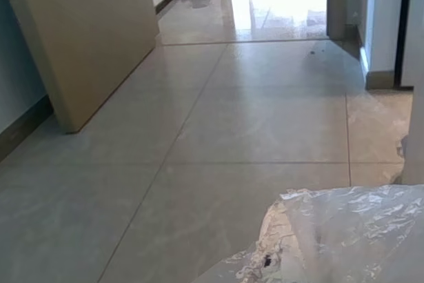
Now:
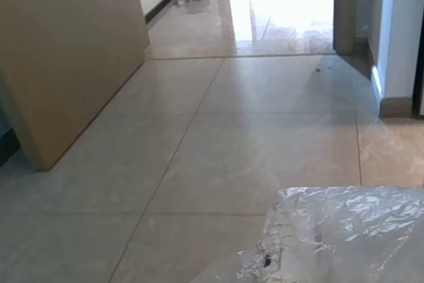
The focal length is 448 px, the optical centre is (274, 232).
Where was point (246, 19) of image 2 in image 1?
[246, 11]
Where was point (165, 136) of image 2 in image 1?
[177, 106]
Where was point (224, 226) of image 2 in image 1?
[231, 172]
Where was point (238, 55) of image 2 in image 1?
[240, 41]
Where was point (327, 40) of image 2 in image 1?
[321, 27]
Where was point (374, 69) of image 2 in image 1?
[362, 50]
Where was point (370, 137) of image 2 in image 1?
[357, 105]
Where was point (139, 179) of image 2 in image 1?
[156, 139]
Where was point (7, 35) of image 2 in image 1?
[45, 13]
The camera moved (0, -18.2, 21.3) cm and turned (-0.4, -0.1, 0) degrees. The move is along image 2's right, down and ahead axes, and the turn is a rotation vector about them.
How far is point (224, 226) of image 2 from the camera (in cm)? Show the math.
Same point in image 1: (231, 172)
Lens distortion: small
Without the rotation = (231, 172) rotated by (0.4, 0.1, 0) degrees = (232, 169)
Shift in y = 169 - 226 = -57 px
Pixels from centre = 169 - 232 = -63 px
Depth = (focal length * move down - pixels from centre * move ahead) / shift = (448 * (-18.2) - (-63) * 21.3) / (-57) = (-8153.6 - (-1341.9)) / (-57) = -6811.7 / (-57) = 119.5 cm
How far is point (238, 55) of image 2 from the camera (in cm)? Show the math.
Same point in image 1: (240, 41)
Lens distortion: small
Without the rotation = (240, 41) rotated by (0.4, 0.1, 0) degrees = (241, 37)
Shift in y = 37 - 55 = -18 px
Pixels from centre = 37 - 232 = -195 px
Depth = (focal length * move down - pixels from centre * move ahead) / shift = (448 * (-18.2) - (-195) * 21.3) / (-18) = (-8153.6 - (-4153.5)) / (-18) = -4000.1 / (-18) = 222.2 cm
